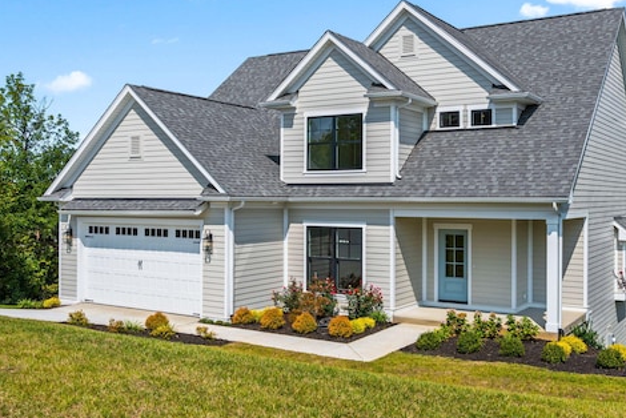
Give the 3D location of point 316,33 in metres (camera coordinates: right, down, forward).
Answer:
(0.10, -5.21, 18.26)

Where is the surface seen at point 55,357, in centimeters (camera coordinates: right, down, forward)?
(-418, 241, 1041)

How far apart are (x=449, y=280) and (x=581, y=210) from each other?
13.2 ft

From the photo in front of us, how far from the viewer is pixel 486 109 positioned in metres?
17.1

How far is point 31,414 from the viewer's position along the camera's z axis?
768cm

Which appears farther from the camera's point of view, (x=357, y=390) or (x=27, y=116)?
(x=27, y=116)

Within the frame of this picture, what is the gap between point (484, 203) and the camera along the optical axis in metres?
14.6

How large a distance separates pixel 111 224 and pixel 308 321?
24.5 ft

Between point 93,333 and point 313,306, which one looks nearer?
point 93,333

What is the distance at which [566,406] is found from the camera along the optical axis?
8.28 m

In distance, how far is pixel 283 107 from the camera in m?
17.9

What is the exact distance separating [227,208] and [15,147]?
79.0 ft

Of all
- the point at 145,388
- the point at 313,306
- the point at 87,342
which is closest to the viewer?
the point at 145,388

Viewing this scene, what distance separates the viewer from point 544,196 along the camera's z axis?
13562 mm

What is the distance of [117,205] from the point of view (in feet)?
59.8

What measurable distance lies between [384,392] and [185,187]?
32.5 feet

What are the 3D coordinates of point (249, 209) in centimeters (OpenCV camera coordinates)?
(-168, 1, 1665)

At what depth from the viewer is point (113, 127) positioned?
18621mm

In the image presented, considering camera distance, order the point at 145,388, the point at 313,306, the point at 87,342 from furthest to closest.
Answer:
1. the point at 313,306
2. the point at 87,342
3. the point at 145,388

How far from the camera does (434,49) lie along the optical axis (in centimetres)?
1786

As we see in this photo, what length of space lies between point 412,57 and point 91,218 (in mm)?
10928

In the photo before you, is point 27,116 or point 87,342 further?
point 27,116

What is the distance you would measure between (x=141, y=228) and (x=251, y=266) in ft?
12.4
